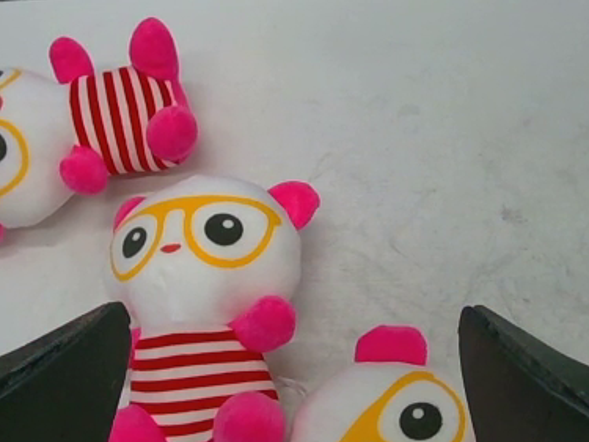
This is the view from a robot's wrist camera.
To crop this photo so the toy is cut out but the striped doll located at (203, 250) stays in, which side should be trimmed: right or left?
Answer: Left
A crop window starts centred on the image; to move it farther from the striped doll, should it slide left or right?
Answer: Right
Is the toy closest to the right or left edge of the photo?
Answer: Left
